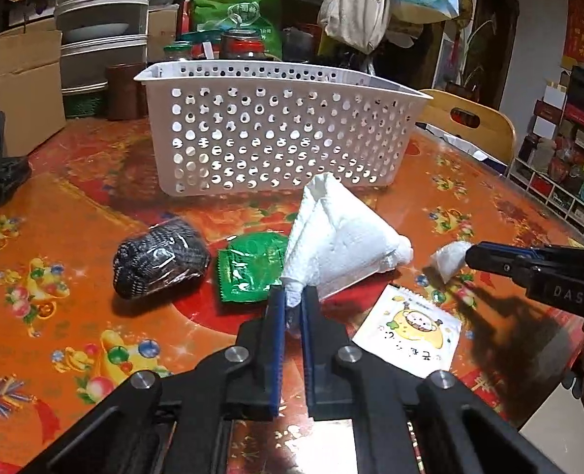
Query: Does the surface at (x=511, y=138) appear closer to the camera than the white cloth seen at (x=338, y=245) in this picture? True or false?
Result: false
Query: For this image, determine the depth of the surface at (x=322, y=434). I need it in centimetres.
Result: Approximately 13.2 cm.
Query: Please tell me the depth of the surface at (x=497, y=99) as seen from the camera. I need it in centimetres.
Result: Depth: 247.1 cm.
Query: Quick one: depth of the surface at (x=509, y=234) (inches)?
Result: About 12.3 in.
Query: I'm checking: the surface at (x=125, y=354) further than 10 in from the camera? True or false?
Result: false
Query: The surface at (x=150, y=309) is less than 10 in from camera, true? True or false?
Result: true
